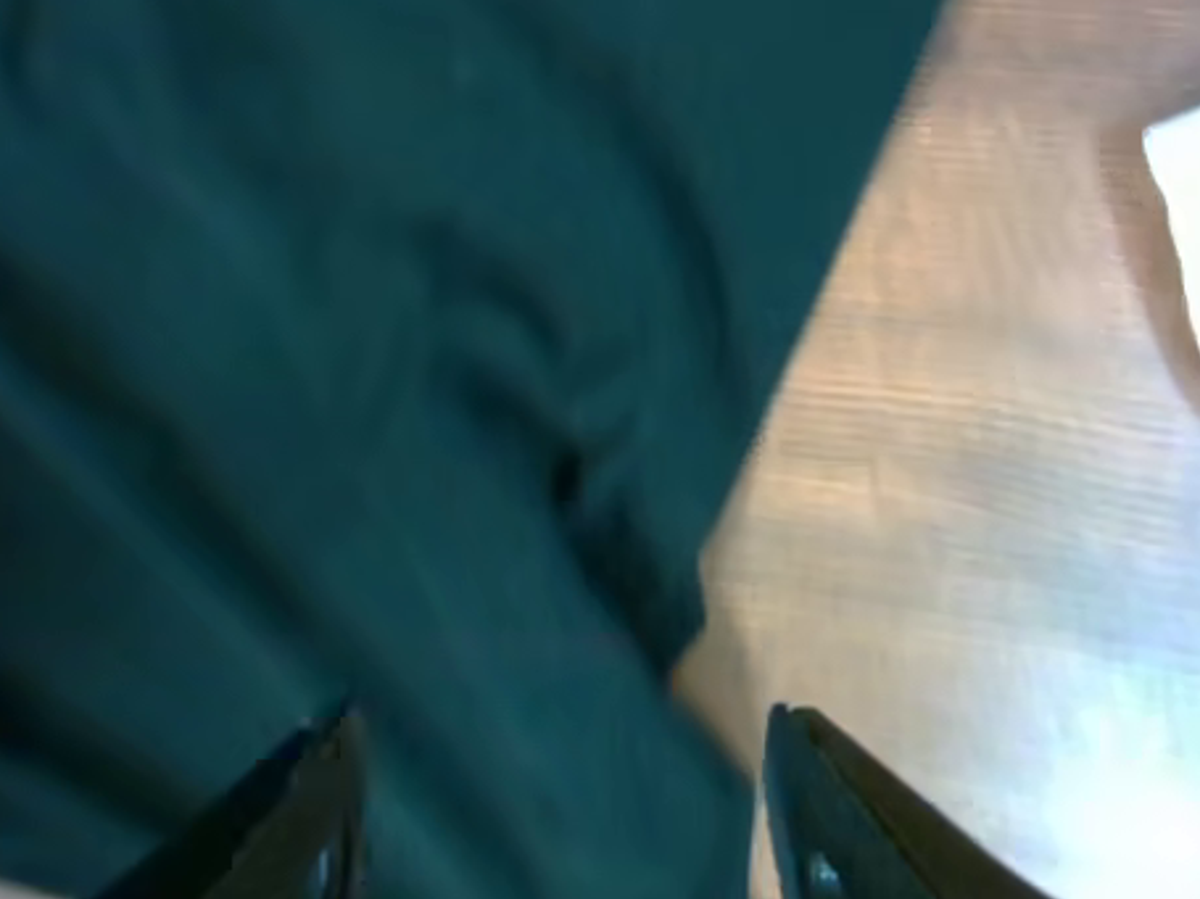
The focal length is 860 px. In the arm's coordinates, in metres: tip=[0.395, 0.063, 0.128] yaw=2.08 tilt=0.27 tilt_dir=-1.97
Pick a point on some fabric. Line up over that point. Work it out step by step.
Fabric: at (291, 259)
Spot straight below the gripper: (673, 460)
Gap right in the image: about -0.105 m
Gap up in the image: about 0.050 m
Image right, in the arm's axes = (cos(yaw), sin(yaw)) = (cos(2.08), sin(2.08)) = (-0.487, 0.873)
Image up, in the arm's axes = (-sin(yaw), cos(yaw)) = (-0.873, -0.487)
Move = gap right * image right + gap up * image up = -0.105 * (-0.487, 0.873) + 0.050 * (-0.873, -0.487) = (0.007, -0.116) m
Goal = tip + move = (0.395, 0.063) + (0.007, -0.116) = (0.402, -0.053) m
Distance to move = sqrt(0.007^2 + (-0.116)^2) = 0.116 m
Lined up before the move (within 0.02 m)? 0.116 >= 0.02, so no
